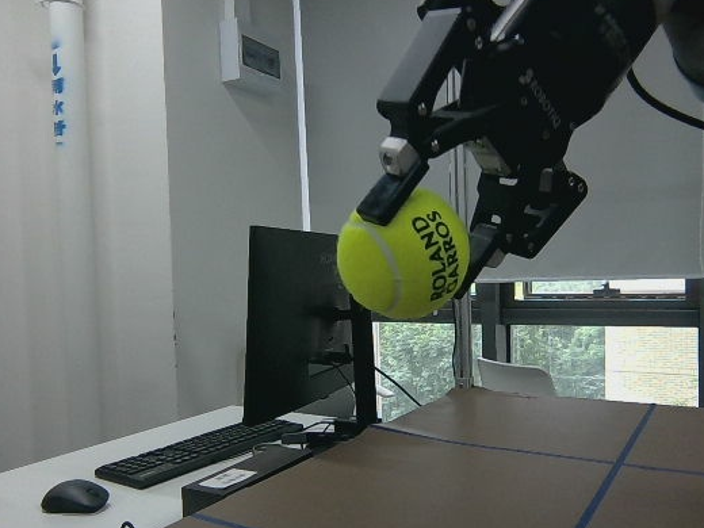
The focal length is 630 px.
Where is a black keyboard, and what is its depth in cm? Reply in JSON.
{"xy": [192, 452], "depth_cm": 125.6}
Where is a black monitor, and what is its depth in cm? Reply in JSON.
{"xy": [302, 320], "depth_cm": 112.2}
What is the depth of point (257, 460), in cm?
103.0
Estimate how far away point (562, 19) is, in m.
0.316
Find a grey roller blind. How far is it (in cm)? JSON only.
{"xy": [647, 199], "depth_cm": 233.3}
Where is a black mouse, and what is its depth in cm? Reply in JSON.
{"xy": [73, 496], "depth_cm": 101.0}
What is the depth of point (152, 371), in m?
2.330
